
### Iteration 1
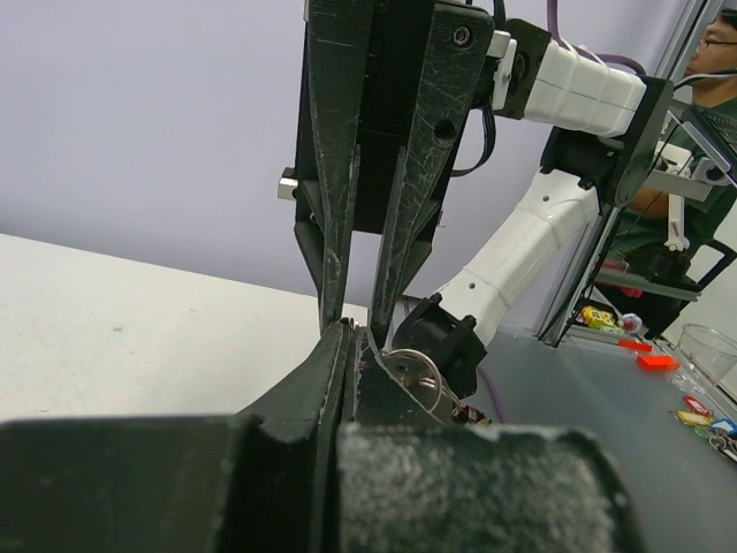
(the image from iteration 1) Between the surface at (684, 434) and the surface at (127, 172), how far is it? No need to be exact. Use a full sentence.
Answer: Measured point to point, the surface at (127, 172) and the surface at (684, 434) are 92cm apart.
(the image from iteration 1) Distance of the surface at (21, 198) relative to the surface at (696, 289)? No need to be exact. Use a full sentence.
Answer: Measured point to point, the surface at (696, 289) and the surface at (21, 198) are 160cm apart.

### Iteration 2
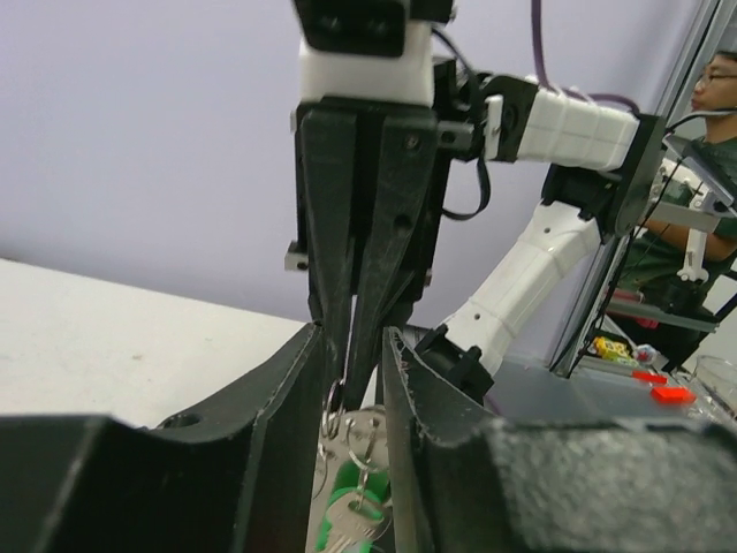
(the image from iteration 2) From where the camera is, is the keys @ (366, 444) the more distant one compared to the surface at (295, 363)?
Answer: yes
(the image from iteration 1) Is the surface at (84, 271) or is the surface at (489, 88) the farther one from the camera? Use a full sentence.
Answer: Between the surface at (84, 271) and the surface at (489, 88), the greater distance from the camera belongs to the surface at (84, 271).
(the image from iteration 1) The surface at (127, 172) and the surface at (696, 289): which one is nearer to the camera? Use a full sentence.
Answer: The nearer to the camera, of the surface at (127, 172) and the surface at (696, 289), is the surface at (127, 172).
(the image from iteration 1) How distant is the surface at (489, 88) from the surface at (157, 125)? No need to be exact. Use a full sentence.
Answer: The surface at (157, 125) and the surface at (489, 88) are 58cm apart.
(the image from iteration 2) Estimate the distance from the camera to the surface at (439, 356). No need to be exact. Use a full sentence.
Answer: The distance between the lens and the surface at (439, 356) is 46cm.
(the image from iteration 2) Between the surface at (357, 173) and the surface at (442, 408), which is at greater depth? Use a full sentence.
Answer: Looking at the surface at (357, 173) and the surface at (442, 408), the one further back is the surface at (357, 173).
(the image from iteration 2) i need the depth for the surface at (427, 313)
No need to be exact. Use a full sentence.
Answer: Along the camera's viewing axis, the surface at (427, 313) is 82cm out.
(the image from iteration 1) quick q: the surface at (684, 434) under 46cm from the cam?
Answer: no
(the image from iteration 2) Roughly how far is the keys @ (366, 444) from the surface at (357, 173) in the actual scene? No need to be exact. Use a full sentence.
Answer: The estimated distance from the surface at (357, 173) to the keys @ (366, 444) is 11cm.
